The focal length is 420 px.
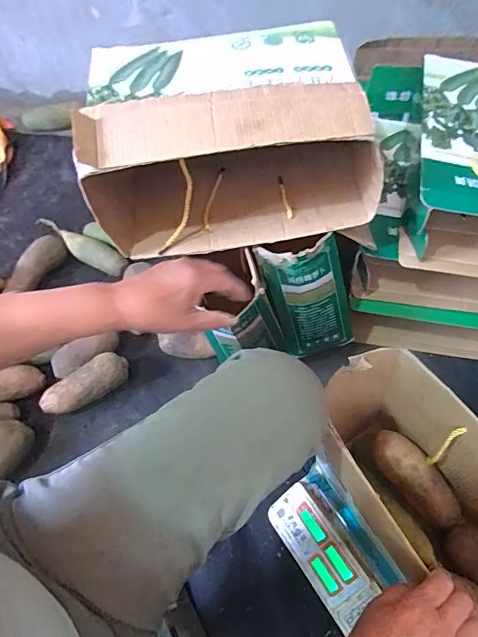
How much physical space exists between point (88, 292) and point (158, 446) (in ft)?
0.51

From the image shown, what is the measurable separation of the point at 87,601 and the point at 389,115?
956 millimetres

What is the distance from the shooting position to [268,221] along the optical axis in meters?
0.65

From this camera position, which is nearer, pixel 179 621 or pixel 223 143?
pixel 223 143

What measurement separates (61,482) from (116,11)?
1.18 metres

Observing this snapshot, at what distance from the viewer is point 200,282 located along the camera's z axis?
1.434ft

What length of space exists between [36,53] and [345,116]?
1074 mm

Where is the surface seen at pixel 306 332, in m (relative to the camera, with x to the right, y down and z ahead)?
(0.132, 0.033, 0.759)

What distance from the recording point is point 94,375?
0.83m

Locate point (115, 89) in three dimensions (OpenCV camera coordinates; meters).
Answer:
(-0.143, -0.284, 0.617)

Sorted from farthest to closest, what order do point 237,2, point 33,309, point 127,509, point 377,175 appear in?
point 237,2
point 377,175
point 33,309
point 127,509

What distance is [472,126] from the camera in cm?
62.7

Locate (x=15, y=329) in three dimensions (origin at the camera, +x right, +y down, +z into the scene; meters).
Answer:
(-0.177, 0.015, 0.395)

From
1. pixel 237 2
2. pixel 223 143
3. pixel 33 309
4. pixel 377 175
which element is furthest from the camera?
pixel 237 2

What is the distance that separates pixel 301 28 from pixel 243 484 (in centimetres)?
62.4

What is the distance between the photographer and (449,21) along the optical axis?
96.9 centimetres

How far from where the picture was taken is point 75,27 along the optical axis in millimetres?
1223

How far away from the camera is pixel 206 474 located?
334 millimetres

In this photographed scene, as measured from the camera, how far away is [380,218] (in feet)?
2.37

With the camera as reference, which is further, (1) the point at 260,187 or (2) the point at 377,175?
(1) the point at 260,187

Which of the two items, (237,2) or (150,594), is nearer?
(150,594)

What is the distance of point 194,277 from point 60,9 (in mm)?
1083

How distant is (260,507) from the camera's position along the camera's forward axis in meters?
0.69
